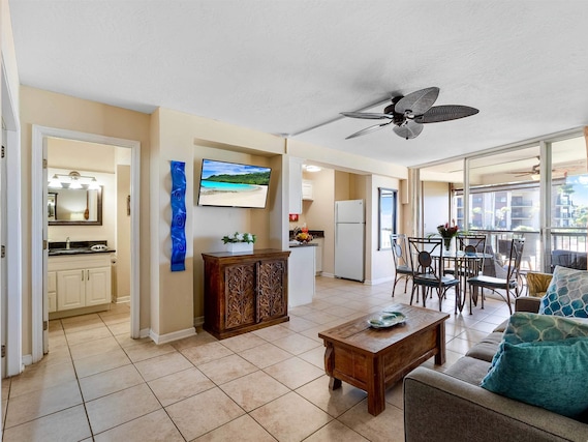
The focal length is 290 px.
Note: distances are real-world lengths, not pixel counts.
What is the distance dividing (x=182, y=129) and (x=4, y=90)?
5.11 ft

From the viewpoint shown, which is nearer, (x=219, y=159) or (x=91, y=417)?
(x=91, y=417)

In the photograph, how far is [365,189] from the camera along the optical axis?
6125mm

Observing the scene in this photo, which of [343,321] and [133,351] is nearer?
[133,351]

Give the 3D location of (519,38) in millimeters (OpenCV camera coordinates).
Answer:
(1440, -1169, 1974)

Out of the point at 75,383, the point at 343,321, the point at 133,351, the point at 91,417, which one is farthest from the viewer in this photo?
the point at 343,321

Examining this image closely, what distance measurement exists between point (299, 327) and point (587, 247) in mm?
3674

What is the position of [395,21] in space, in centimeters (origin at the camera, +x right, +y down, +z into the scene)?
(59, -117, 177)

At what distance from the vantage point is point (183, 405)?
1972 millimetres

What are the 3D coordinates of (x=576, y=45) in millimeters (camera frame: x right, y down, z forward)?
(1864, -1167, 2060)

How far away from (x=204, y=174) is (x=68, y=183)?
2309mm

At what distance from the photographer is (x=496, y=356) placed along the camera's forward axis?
3.82 feet

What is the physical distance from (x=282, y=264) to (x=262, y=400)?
1.76 metres

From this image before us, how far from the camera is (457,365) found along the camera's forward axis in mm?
1644

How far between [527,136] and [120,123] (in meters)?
5.12

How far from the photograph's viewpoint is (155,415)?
1.86 m

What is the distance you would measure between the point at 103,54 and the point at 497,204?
5.61 meters

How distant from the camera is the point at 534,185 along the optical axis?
4667mm

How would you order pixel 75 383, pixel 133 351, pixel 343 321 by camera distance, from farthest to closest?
pixel 343 321, pixel 133 351, pixel 75 383

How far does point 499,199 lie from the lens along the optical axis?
4995 millimetres

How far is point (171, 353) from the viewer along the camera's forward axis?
273 centimetres

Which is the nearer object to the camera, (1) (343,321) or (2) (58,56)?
(2) (58,56)

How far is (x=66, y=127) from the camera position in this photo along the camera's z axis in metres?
2.64
